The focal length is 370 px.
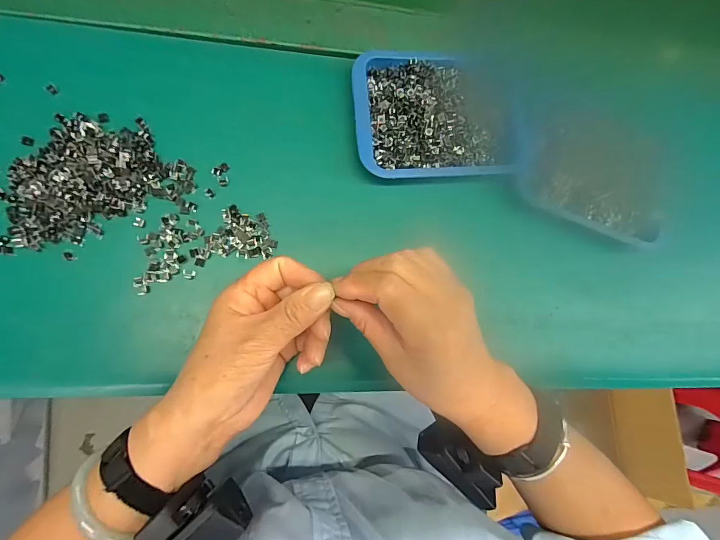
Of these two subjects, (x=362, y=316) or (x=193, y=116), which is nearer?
(x=362, y=316)

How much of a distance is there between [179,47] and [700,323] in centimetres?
55.1

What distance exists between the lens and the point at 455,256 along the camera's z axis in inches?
14.29

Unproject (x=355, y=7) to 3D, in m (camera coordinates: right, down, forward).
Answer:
(-0.004, -0.247, 0.348)

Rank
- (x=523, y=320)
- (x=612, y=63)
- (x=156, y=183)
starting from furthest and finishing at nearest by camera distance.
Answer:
(x=612, y=63) → (x=523, y=320) → (x=156, y=183)

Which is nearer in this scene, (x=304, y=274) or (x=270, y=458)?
(x=304, y=274)

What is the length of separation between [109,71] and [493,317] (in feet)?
1.298

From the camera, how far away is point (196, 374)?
0.213 m

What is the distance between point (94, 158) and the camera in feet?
0.941

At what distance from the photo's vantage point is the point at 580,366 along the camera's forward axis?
0.343 m

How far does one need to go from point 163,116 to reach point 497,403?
0.340 metres

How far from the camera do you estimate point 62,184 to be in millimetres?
280

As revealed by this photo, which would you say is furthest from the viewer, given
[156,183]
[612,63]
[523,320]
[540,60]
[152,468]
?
[540,60]

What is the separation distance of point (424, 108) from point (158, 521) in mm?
352

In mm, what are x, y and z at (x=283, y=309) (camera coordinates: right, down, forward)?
(-46, 24, 223)

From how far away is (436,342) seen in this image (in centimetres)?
20.1

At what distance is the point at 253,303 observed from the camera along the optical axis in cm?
23.4

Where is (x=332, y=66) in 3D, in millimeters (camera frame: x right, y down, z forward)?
(-25, -188, 343)

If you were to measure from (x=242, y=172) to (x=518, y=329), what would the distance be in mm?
286

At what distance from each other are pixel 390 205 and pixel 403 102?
9.5 centimetres

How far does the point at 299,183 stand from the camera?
34.9cm

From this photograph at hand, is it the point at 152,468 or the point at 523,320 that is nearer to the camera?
the point at 152,468

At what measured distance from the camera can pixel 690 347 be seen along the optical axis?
1.198ft
